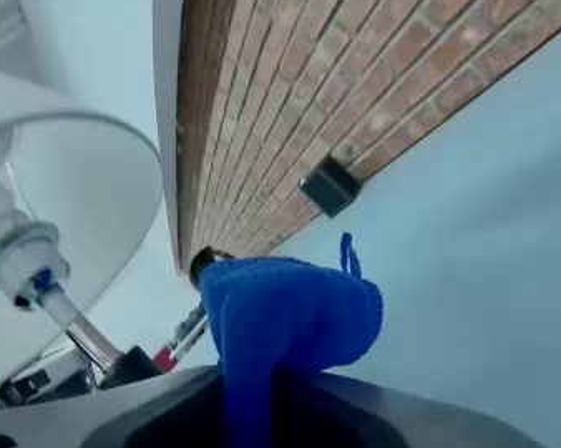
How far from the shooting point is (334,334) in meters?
0.11

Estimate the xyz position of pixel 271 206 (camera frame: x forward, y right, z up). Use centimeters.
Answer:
(104.6, -3.7, 7.3)

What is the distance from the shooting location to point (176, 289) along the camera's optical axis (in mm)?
4171

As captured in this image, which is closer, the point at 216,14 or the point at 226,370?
the point at 226,370

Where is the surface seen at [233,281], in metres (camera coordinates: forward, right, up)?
(0.109, -0.021, -0.026)

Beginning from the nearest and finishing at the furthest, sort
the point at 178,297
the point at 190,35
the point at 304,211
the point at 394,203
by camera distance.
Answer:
the point at 394,203 < the point at 190,35 < the point at 304,211 < the point at 178,297

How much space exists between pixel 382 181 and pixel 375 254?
269 millimetres

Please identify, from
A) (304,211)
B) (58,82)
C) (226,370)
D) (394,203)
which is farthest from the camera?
(58,82)

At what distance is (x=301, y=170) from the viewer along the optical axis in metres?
0.80

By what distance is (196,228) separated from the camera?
193.7 cm

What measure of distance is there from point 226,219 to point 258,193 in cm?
47.4

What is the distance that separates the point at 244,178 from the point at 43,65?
1.74 metres

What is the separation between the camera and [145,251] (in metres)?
4.19

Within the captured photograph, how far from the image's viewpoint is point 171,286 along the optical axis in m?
4.16

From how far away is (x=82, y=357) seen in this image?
0.20 meters

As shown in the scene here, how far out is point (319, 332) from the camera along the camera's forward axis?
109mm

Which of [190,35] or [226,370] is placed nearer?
[226,370]

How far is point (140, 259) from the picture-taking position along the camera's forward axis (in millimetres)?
4111

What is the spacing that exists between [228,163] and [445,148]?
0.83 metres

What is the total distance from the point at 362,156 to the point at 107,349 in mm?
650

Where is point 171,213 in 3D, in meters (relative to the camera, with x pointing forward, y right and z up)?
(1.738, -0.797, 0.089)

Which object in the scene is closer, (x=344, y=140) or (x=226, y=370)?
(x=226, y=370)

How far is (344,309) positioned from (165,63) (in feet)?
2.78
